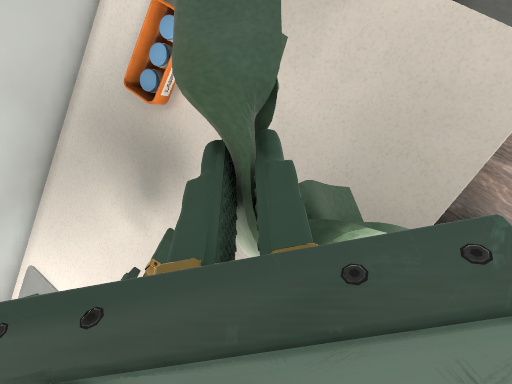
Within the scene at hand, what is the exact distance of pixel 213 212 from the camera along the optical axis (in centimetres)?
10.5

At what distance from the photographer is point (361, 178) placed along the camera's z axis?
433 millimetres

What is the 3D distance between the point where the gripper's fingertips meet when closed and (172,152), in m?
0.42

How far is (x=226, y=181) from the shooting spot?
123 millimetres

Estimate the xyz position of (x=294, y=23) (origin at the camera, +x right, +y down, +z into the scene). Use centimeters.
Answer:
(5.1, -22.1, 43.6)

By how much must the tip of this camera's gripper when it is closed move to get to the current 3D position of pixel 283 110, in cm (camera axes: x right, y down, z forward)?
(4.3, -9.6, 30.9)

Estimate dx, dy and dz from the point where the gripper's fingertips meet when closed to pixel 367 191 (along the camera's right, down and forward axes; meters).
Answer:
(0.150, 0.017, 0.281)

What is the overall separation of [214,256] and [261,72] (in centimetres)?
7.7

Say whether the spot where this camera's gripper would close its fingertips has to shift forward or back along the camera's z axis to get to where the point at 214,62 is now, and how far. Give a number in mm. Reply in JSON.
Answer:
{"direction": "back", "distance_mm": 25}

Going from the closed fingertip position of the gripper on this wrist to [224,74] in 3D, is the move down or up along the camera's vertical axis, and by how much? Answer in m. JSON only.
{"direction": "up", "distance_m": 0.027}

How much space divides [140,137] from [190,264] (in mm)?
532

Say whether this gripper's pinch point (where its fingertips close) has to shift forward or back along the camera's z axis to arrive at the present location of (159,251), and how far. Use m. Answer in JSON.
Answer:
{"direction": "forward", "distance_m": 0.260}

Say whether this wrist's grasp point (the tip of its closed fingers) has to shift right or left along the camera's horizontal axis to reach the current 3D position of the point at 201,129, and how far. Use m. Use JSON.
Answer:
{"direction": "left", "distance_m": 0.080}

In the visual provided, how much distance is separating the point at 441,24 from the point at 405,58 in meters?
0.05

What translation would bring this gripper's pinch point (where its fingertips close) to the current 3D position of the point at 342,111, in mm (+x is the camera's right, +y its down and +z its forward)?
(117, -87, 278)

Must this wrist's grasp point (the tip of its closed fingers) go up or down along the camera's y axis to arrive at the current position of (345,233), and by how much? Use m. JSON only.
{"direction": "down", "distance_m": 0.034}

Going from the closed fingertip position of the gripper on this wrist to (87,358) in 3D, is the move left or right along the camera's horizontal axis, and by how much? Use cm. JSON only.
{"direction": "left", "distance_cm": 2.4}

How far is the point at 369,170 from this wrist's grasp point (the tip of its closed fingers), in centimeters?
31.5

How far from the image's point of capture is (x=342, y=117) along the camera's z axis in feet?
1.41

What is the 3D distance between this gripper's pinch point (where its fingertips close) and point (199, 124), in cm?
38.7
